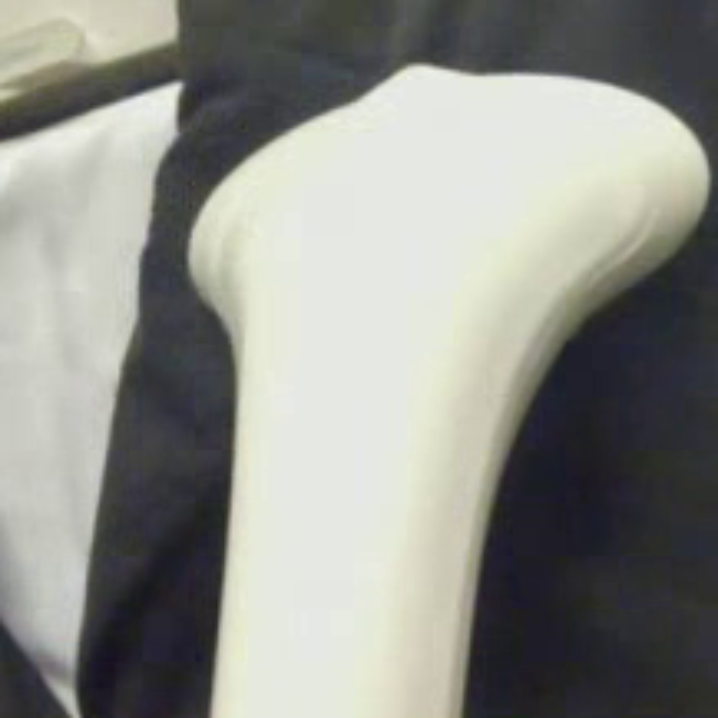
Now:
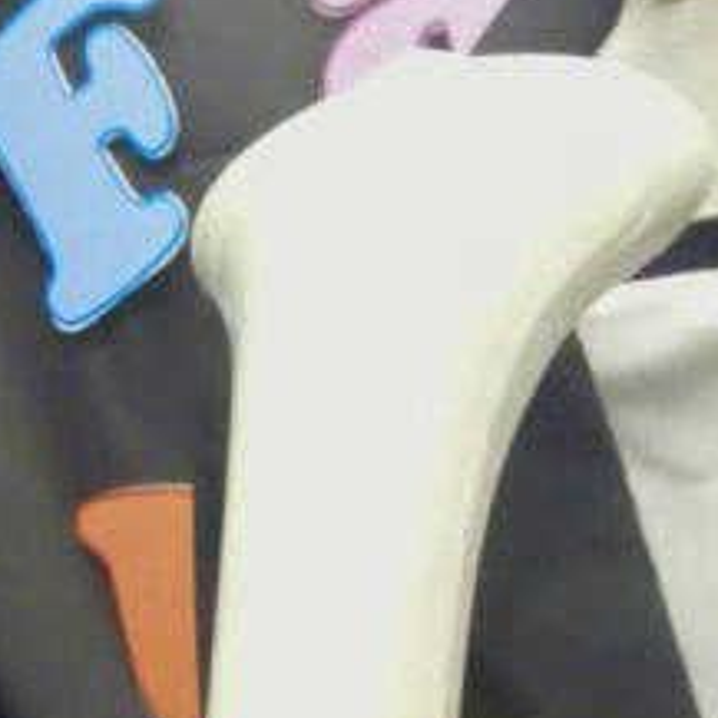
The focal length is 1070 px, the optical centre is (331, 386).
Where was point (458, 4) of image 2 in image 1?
out of view
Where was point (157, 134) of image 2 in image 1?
out of view
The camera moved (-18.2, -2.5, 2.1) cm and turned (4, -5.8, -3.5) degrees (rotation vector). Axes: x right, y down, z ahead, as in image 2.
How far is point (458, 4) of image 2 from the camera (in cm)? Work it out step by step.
In image 1: out of view, so can't triangulate
Depth by eye ≈ 75.0 cm
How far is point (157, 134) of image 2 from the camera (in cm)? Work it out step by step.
In image 1: out of view, so can't triangulate
Depth by eye ≈ 83.9 cm
